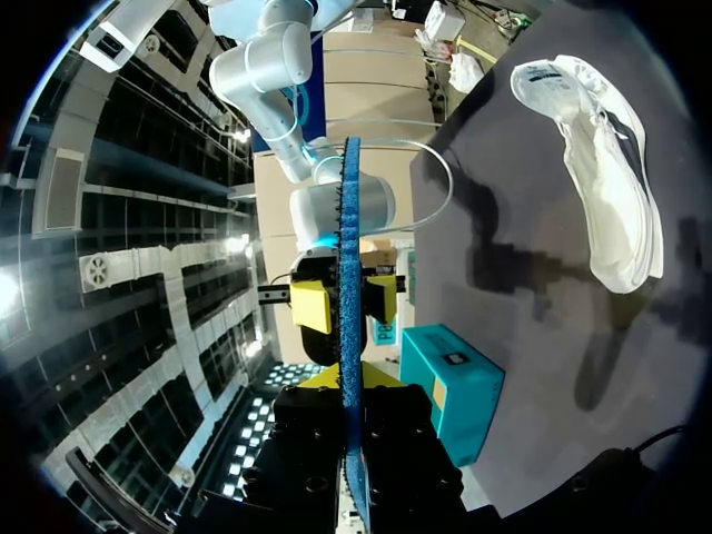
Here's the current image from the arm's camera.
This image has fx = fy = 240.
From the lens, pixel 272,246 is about 2.25 m away.
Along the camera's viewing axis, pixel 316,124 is 1.61 m out.
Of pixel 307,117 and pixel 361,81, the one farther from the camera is pixel 361,81.
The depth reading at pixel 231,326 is 6.05 m.
